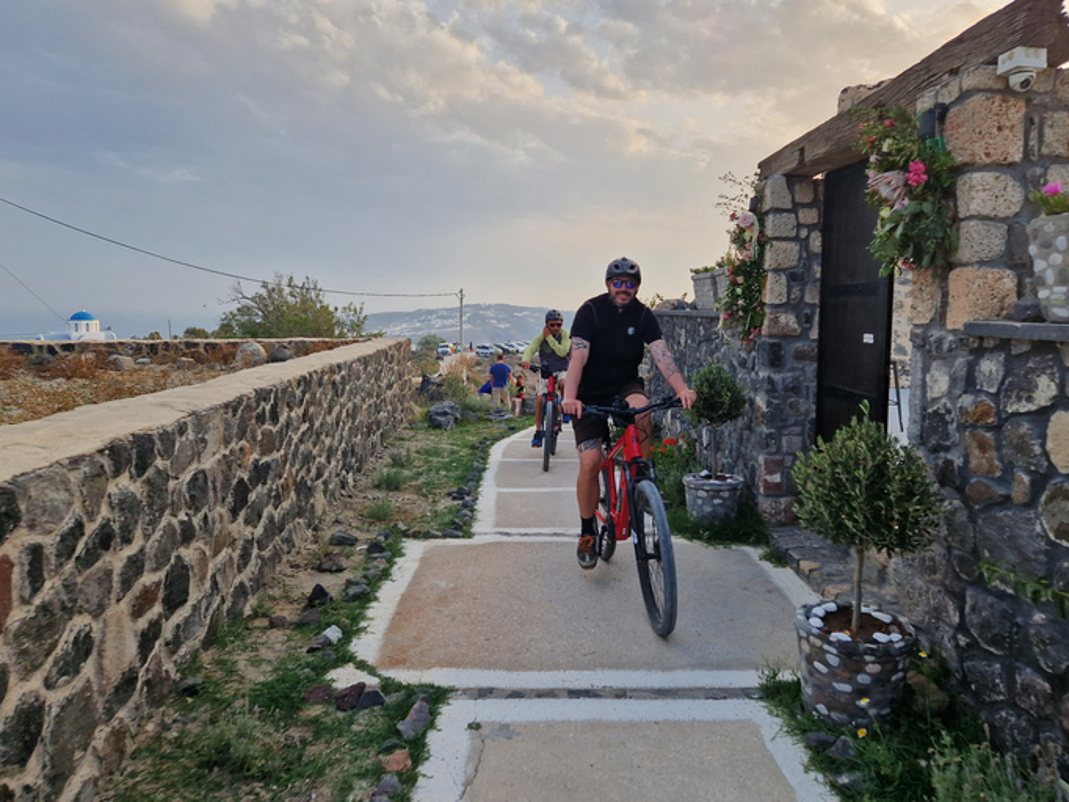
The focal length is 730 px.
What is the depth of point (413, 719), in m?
3.156
